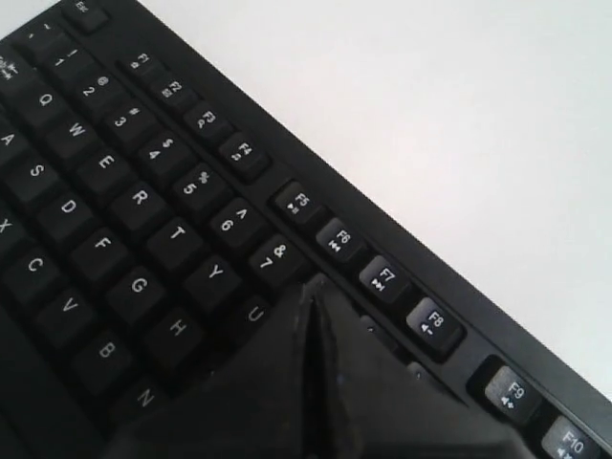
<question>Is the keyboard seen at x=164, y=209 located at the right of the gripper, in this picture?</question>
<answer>no</answer>
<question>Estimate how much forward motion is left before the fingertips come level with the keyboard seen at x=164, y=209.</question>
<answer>about 4.7cm</answer>
